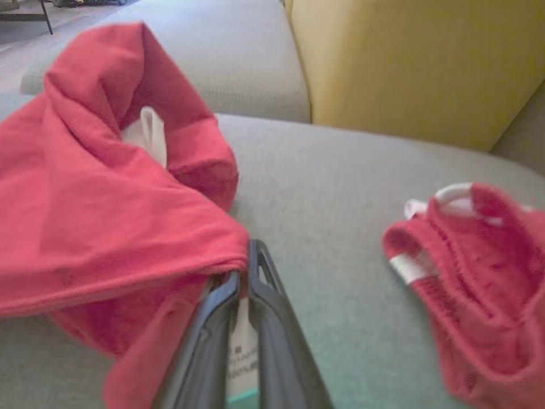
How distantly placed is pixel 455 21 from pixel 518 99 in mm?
179

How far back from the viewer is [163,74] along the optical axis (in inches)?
6.63

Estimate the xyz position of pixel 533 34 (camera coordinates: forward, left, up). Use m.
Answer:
(0.408, -0.350, 0.227)

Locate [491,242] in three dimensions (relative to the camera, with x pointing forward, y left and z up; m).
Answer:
(0.184, -0.136, -0.024)

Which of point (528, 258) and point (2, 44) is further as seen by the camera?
point (2, 44)

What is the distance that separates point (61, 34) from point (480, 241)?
2.518 metres

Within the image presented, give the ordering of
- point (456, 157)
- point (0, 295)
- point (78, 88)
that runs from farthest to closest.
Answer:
point (456, 157) → point (78, 88) → point (0, 295)

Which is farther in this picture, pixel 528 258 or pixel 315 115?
pixel 315 115

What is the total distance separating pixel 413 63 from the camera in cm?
43.2

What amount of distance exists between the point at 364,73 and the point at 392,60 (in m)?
0.040

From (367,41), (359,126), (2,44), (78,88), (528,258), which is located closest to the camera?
(78,88)

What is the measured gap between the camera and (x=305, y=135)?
1.073 ft

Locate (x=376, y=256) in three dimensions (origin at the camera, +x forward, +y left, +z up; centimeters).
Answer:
(19.9, -7.1, -3.6)

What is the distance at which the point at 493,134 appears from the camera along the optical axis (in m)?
0.517

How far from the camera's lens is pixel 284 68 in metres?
0.604

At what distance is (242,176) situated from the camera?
0.786 feet

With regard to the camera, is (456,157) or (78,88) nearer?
(78,88)

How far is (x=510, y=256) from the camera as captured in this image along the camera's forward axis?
0.579ft

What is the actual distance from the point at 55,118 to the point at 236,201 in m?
0.124

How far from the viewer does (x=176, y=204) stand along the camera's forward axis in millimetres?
116

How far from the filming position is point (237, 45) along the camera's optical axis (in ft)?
2.085

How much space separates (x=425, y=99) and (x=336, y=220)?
1.154ft

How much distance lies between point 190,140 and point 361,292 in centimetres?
14.4
